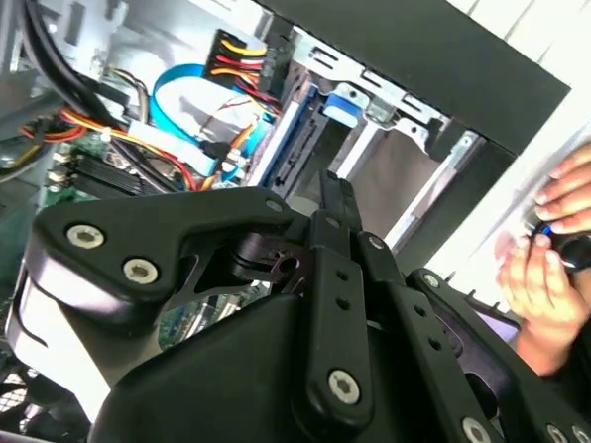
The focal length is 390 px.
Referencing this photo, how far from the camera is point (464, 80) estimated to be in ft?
0.549

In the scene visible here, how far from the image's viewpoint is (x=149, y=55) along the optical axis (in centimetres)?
31.9

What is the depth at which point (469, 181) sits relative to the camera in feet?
0.623

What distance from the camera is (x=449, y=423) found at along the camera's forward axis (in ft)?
0.216

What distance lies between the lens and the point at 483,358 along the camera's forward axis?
0.101 metres

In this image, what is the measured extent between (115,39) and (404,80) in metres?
0.254

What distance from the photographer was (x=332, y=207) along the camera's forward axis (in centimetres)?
14.2

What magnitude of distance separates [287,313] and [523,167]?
14.86 inches

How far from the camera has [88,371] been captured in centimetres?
6.7

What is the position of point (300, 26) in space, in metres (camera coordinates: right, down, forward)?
(0.002, -0.078, 0.156)

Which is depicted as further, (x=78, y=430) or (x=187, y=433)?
(x=78, y=430)

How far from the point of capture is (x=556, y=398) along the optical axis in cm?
9.0

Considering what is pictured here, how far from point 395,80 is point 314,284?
116mm

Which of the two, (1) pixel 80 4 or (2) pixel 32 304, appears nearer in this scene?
(2) pixel 32 304

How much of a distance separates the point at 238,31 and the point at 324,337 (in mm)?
147

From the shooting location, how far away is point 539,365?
19.21 inches

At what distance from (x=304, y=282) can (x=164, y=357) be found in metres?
0.038

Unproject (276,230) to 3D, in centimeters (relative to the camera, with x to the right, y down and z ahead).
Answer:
(-0.6, 0.3, 11.6)

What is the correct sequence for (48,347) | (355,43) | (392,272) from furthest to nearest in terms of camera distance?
1. (355,43)
2. (392,272)
3. (48,347)

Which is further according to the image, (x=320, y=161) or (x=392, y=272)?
(x=320, y=161)

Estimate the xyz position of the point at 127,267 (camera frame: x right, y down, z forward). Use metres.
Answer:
(-0.030, 0.008, 0.071)

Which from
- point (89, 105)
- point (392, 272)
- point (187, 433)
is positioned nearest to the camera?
point (187, 433)
